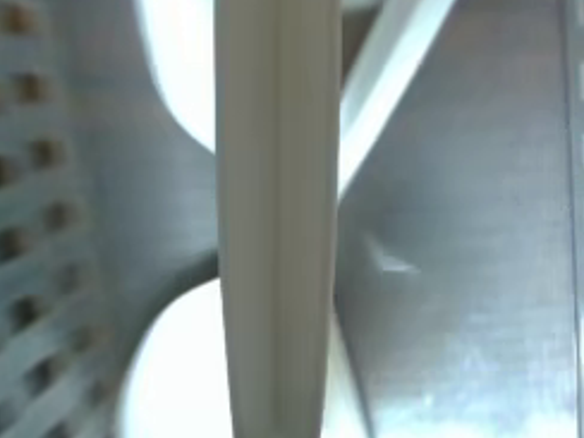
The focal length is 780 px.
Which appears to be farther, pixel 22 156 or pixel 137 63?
pixel 137 63

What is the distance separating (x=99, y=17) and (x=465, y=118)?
8.1 centimetres

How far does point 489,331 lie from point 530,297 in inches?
0.47

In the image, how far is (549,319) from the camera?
17.8 cm

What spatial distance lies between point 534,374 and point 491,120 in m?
0.060

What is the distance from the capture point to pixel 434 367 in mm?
183

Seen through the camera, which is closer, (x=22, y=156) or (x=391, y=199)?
(x=22, y=156)

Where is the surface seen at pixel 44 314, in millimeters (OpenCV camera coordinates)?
(-49, 19, 152)

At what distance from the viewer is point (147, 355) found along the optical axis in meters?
0.182

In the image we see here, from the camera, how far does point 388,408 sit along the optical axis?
187 millimetres

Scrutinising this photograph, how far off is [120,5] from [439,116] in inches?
2.85

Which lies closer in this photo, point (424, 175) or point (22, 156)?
point (22, 156)

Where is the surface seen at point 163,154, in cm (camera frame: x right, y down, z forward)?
(-2.9, -1.4, 17.6)

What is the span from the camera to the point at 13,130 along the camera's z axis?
0.481ft

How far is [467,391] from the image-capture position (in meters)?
0.184

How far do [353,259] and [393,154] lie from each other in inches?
1.02

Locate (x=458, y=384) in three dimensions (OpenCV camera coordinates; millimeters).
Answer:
(39, 39, 184)

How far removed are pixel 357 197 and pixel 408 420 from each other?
56mm

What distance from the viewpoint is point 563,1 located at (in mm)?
162

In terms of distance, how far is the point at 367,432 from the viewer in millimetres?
188

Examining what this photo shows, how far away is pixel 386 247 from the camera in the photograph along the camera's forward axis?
17.8 centimetres
